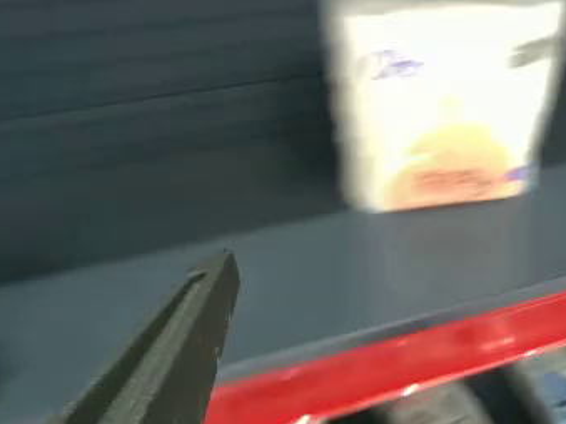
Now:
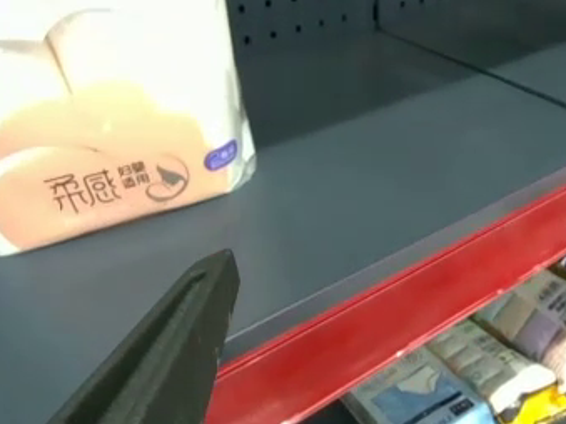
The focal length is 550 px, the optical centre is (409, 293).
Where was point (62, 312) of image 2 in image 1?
[417, 253]
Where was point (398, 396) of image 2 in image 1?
[560, 379]
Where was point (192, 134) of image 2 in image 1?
[503, 158]
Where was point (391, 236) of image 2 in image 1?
out of view
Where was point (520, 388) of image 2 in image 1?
out of view
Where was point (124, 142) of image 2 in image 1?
[469, 157]
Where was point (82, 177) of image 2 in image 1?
[439, 174]
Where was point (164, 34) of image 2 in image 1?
[516, 99]
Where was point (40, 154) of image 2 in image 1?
[423, 157]
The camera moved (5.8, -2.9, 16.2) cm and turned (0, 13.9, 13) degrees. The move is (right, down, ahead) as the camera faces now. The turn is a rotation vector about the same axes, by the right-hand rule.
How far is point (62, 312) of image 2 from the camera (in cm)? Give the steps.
Match in image 1: (417, 253)
Lens distortion: small
Corrected for the turn = (417, 253) rotated by (0, -13.9, -13) degrees = (273, 267)
Parallax in x = 273 − 62 = 211 px
Pixels from centre = 273 − 409 = -136 px
Depth = (focal length × move right − pixels from centre × move ahead) ÷ parallax = (550 × 5.8 − (-136) × 16.2) ÷ 211 = (3190 − (-2203.2)) ÷ 211 = 5393.2 ÷ 211 = 25.6 cm
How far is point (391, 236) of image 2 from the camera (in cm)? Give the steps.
Match in image 1: out of view, so can't triangulate
Depth ≈ 28.4 cm
